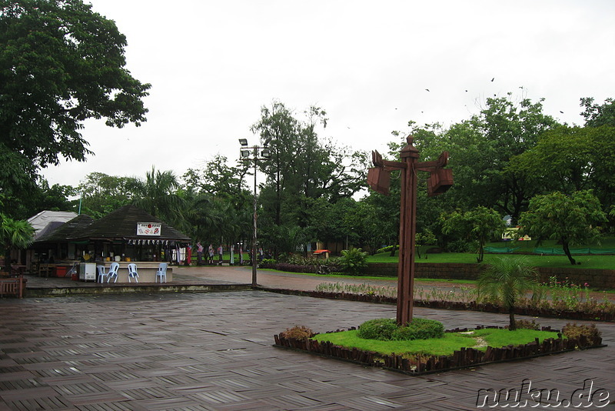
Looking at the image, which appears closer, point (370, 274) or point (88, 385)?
point (88, 385)

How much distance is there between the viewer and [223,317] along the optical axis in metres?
12.9

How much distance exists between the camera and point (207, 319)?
12492 mm

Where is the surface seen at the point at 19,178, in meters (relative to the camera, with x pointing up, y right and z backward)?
(0.93, -9.80, -18.77)

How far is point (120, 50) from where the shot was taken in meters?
23.1

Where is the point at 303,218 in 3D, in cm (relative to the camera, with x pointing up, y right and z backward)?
(-103, -34, -4494)

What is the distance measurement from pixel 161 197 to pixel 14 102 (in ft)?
50.0

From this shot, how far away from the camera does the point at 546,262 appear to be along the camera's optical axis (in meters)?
26.3

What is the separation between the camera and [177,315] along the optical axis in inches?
521

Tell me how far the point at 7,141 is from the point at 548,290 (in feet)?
64.5

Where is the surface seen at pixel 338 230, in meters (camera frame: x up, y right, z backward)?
(-2.13, 2.66, -47.03)

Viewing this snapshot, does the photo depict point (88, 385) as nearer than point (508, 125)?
Yes

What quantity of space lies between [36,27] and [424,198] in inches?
943

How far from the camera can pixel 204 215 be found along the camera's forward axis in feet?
133

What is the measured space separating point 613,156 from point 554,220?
8.72m

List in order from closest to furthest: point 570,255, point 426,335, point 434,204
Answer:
point 426,335, point 570,255, point 434,204

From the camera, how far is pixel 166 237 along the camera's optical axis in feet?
81.7

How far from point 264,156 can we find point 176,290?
6.25 m

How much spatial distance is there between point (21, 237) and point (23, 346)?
50.8 feet

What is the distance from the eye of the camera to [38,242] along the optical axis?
3009 cm

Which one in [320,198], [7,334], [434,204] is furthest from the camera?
[320,198]

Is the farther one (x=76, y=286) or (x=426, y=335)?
(x=76, y=286)

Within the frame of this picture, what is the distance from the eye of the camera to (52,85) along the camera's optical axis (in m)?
19.2
